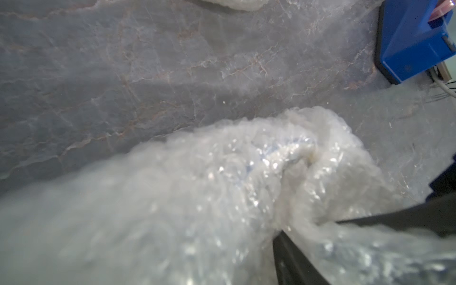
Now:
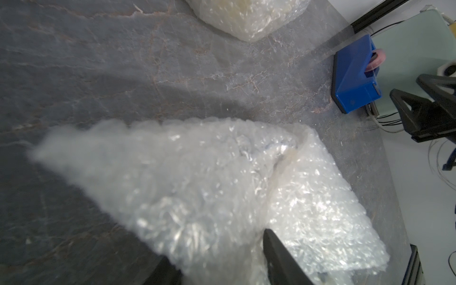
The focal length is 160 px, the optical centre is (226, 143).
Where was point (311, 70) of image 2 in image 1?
[344, 34]
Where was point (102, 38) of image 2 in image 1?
[59, 40]
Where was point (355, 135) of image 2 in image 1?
[412, 112]
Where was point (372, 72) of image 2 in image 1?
[441, 19]
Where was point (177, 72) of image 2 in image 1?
[155, 65]
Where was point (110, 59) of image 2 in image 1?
[71, 64]
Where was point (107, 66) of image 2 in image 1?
[68, 73]
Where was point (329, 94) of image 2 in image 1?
[371, 62]
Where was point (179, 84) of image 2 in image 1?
[158, 80]
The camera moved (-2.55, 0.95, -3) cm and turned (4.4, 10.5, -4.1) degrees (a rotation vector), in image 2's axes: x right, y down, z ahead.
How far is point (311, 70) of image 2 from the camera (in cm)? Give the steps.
Same point in image 1: (344, 34)
Lens distortion: small, but non-square pixels can throw off triangulation
Depth ≈ 29.5 cm
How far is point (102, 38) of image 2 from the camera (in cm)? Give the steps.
Same point in image 1: (59, 40)
Lens distortion: small, but non-square pixels can throw off triangulation
Depth ≈ 10.9 cm
